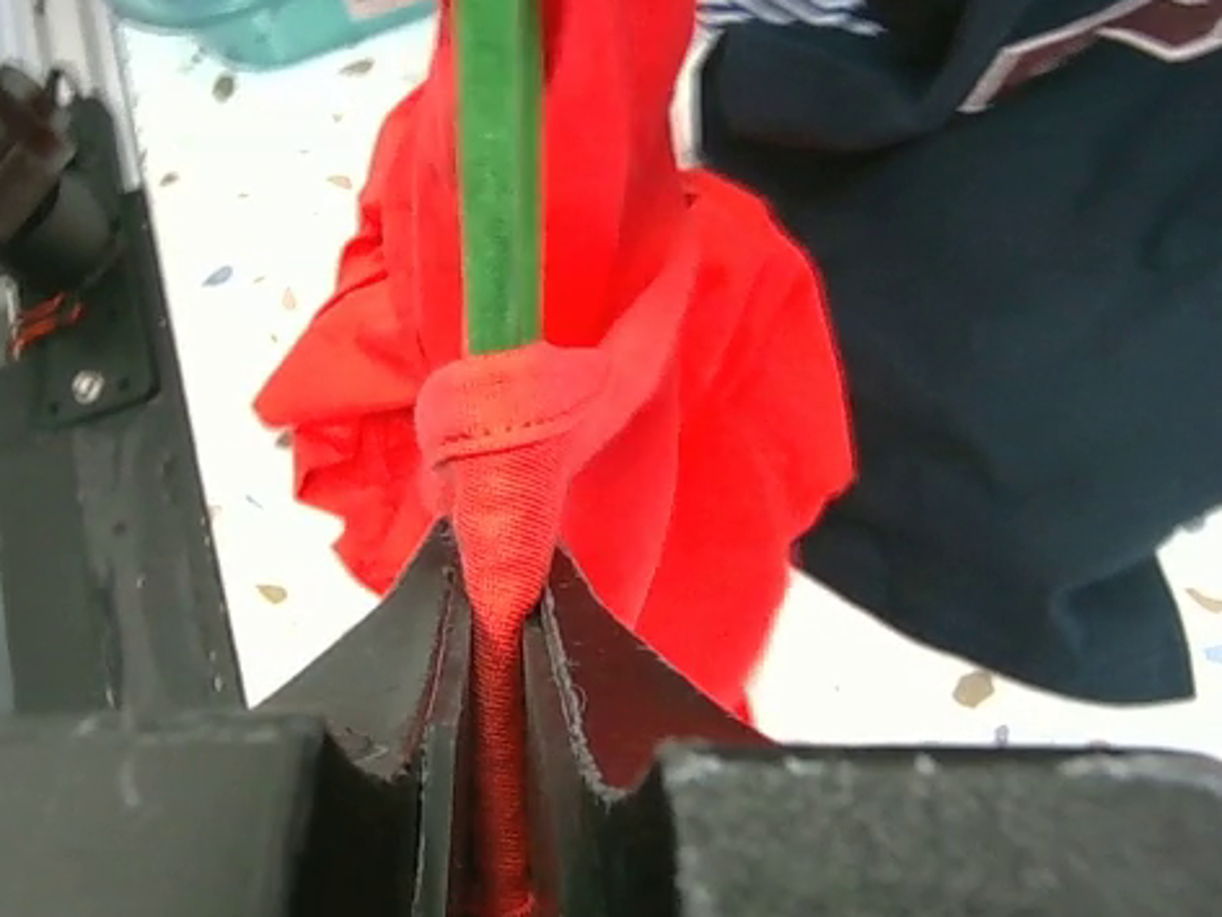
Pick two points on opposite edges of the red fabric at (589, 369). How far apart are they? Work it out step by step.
Actual size ≈ 25.6 cm
Edge pixels: (297, 473), (817, 289)
Apparent size = √((817 − 297)² + (473 − 289)²) = 552 px
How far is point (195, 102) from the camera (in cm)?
59.3
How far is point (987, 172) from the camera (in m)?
0.45
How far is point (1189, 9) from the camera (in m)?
0.41
